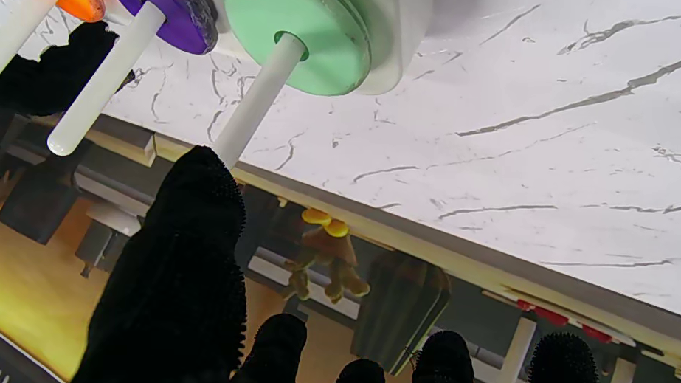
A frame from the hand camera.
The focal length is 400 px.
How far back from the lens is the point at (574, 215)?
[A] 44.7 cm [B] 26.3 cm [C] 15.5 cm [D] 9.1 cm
[B] 26.3 cm
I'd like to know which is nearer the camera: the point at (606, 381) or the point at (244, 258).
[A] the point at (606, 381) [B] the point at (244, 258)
[A] the point at (606, 381)
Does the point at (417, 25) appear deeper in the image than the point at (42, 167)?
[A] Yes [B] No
[B] No
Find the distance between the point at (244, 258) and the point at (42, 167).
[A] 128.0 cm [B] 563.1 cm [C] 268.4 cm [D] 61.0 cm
[D] 61.0 cm
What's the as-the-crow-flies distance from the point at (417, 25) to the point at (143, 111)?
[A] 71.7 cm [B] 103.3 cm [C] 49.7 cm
[C] 49.7 cm
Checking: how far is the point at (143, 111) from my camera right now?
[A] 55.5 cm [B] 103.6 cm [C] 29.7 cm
[A] 55.5 cm
